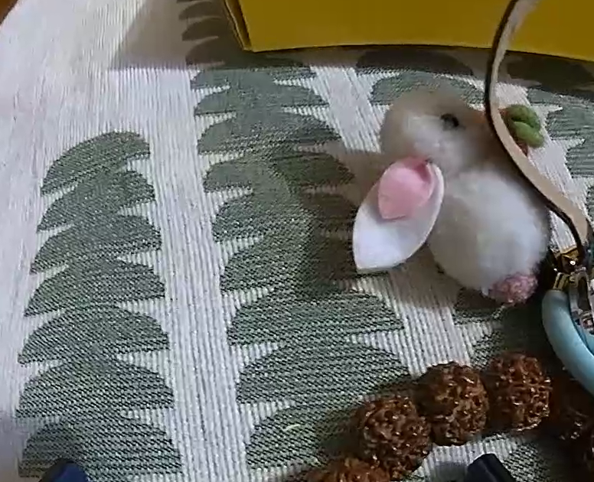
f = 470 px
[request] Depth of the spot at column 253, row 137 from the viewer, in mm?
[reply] 155 mm
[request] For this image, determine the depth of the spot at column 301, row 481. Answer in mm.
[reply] 100 mm
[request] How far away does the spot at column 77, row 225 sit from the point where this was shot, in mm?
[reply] 144 mm
